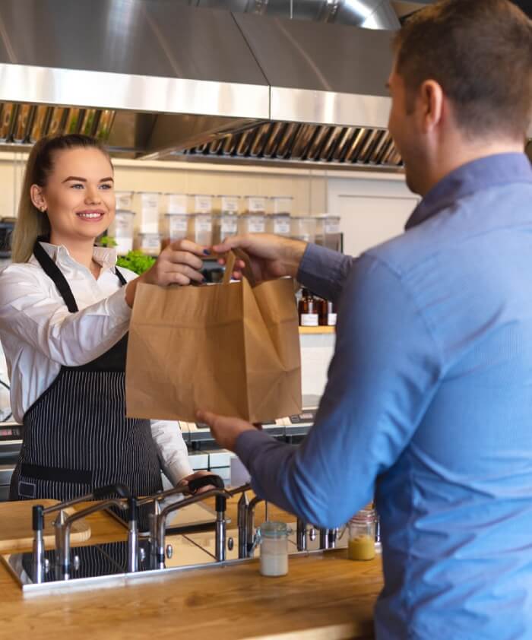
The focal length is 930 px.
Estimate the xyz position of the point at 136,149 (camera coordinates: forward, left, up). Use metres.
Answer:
(3.75, 0.53, 0.69)

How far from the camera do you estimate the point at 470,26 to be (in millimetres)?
1095

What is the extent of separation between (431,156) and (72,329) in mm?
920

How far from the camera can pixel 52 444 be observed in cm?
210

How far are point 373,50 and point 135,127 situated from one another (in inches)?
41.8

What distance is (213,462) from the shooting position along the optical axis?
3.24 meters

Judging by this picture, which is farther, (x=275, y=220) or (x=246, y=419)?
(x=275, y=220)

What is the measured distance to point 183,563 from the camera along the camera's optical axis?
1631 mm

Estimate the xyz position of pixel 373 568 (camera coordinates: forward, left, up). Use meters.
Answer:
(1.66, -0.19, -0.45)

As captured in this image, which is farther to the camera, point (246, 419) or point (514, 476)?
point (246, 419)

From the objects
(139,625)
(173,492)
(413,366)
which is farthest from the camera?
(173,492)

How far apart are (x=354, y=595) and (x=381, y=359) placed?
0.63m

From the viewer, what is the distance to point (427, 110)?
111cm

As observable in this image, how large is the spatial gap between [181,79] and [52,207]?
66 centimetres

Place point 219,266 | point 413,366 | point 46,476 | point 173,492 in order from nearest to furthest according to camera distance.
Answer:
point 413,366 → point 173,492 → point 46,476 → point 219,266

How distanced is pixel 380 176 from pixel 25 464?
4792 mm

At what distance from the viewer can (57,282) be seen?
86.0 inches

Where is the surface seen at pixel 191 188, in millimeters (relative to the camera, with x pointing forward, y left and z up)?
(5961, 482, 850)

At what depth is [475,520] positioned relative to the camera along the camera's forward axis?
3.59 feet

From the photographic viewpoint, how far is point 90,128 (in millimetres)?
3543

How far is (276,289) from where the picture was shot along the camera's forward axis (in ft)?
5.16

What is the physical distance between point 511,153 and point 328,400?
373 mm

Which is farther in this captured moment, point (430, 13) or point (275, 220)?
point (275, 220)
